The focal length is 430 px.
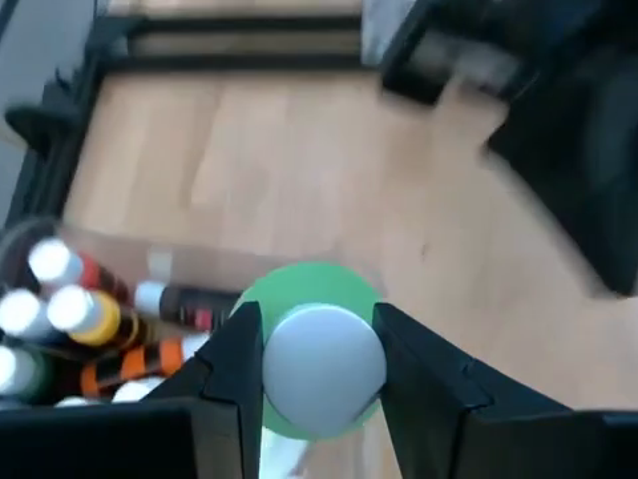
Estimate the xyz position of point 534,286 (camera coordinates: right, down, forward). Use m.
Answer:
(0.175, 0.038, 0.365)

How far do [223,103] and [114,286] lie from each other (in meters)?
0.23

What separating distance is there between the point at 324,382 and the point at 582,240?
0.433ft

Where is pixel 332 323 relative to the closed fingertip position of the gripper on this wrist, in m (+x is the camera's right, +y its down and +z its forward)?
(0.003, -0.003, -0.020)

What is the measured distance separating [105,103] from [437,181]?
1.178 ft

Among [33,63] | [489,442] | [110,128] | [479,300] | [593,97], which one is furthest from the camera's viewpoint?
[33,63]

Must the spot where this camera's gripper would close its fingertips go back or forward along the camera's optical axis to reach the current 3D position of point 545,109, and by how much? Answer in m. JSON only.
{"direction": "forward", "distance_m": 0.070}

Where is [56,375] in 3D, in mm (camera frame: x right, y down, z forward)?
(-174, 91, 268)

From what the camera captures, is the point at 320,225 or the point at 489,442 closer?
the point at 489,442

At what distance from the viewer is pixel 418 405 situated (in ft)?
0.25

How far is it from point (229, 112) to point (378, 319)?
0.39 meters

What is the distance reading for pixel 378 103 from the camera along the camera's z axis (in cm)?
44.5

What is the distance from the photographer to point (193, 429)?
0.121 ft

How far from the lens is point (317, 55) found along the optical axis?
0.45 m

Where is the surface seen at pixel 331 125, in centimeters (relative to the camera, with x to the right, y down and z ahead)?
(1.2, -11.4, 43.4)

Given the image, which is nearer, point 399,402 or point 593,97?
point 399,402

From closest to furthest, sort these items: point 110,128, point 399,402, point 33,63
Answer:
point 399,402
point 110,128
point 33,63

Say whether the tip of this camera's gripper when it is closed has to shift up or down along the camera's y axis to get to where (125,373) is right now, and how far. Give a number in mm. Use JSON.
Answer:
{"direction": "down", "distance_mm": 63}

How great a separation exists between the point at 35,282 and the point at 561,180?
319 millimetres

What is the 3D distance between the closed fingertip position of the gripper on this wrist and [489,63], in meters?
0.13

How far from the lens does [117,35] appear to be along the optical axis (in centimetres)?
46.5

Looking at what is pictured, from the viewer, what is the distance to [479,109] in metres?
0.44

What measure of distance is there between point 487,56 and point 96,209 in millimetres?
362

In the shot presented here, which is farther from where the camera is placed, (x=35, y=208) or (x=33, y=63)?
(x=33, y=63)

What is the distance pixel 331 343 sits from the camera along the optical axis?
89 millimetres

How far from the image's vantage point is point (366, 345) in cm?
9.0

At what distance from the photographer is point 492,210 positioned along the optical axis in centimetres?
39.4
